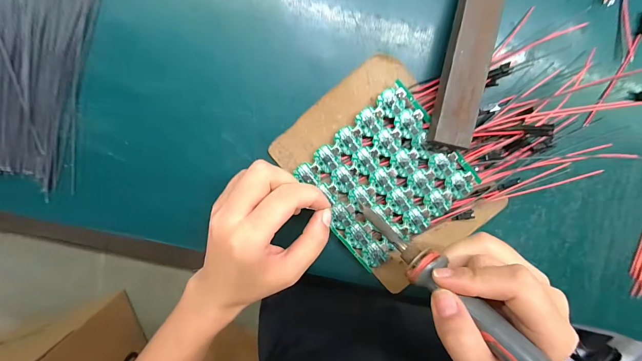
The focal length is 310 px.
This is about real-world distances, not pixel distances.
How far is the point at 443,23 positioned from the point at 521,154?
128 millimetres

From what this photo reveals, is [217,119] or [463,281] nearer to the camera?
[463,281]

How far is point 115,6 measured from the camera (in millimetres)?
238

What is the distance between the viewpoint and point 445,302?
0.180m

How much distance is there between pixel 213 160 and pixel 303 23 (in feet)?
0.428

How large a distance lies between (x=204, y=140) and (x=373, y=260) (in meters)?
0.172

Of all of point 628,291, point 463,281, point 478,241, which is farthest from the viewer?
point 628,291

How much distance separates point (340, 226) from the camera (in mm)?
258

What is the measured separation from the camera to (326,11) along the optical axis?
0.799ft

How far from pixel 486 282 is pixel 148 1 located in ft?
0.992

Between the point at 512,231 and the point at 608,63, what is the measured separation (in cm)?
16.2

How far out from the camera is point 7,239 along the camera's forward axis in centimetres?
105.3

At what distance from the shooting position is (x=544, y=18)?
0.846 feet

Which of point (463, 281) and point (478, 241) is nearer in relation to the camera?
point (463, 281)

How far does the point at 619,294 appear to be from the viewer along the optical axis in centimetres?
29.5

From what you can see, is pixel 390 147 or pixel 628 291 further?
pixel 628 291

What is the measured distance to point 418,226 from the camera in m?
0.257

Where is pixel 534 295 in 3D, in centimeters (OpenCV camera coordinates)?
(11.1, 6.0, 16.2)

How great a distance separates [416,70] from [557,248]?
0.209 m

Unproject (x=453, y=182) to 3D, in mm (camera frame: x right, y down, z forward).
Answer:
(107, 2, 253)

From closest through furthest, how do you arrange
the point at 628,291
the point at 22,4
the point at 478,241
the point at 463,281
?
the point at 463,281 < the point at 478,241 < the point at 22,4 < the point at 628,291

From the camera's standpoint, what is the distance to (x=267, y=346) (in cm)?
43.4

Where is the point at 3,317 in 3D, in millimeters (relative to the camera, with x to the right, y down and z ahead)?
(-1169, 504, 1148)
